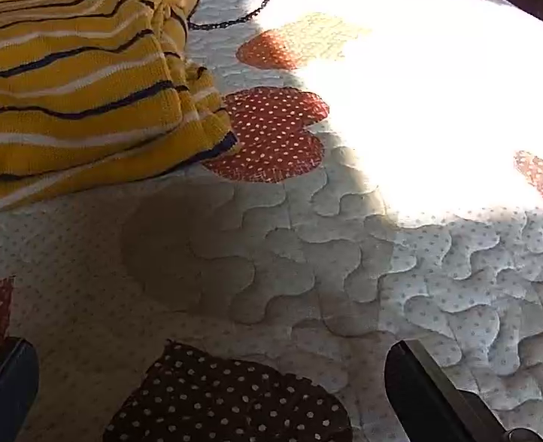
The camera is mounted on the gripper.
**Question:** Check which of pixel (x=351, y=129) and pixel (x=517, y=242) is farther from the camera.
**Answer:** pixel (x=351, y=129)

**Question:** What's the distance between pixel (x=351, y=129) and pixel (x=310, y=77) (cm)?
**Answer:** 6.2

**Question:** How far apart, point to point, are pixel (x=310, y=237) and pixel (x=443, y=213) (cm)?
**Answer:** 6.5

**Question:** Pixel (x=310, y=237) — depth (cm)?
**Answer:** 19.6

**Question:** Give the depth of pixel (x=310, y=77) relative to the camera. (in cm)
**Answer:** 29.0

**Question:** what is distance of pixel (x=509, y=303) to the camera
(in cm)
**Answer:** 16.9

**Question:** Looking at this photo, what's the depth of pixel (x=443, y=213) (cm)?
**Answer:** 20.5

